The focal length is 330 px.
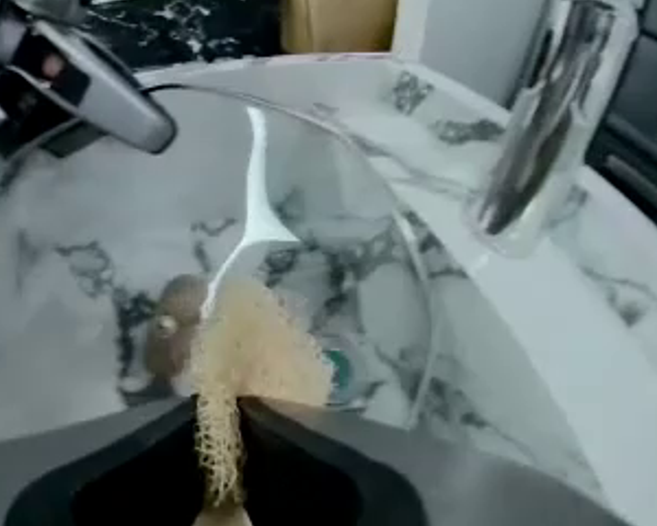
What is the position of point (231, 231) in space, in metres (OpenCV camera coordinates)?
(-0.106, -0.035, 0.351)

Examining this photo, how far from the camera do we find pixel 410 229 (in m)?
0.214

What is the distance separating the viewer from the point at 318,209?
0.342 m

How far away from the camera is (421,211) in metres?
0.207

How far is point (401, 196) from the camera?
21.6 cm

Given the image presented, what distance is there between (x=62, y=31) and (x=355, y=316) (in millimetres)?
306

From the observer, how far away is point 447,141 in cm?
27.0

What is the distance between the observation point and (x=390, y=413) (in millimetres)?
252

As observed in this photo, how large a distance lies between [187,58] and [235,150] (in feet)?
1.557

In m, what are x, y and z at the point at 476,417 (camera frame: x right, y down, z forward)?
(0.087, 0.086, 0.184)

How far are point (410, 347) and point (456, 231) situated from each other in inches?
3.42

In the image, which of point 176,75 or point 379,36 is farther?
point 379,36

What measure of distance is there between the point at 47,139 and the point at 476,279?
28.1cm

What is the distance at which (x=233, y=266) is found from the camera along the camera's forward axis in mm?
318

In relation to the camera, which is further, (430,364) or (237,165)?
(237,165)

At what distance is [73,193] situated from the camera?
0.828ft

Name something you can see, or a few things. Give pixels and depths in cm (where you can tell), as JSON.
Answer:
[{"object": "sponge", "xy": [231, 362], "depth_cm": 11.2}, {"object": "knob", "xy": [169, 325], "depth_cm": 18.5}, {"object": "glass", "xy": [340, 248]}, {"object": "chrome faucet", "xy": [544, 82]}]

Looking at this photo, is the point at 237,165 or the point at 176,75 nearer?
the point at 176,75
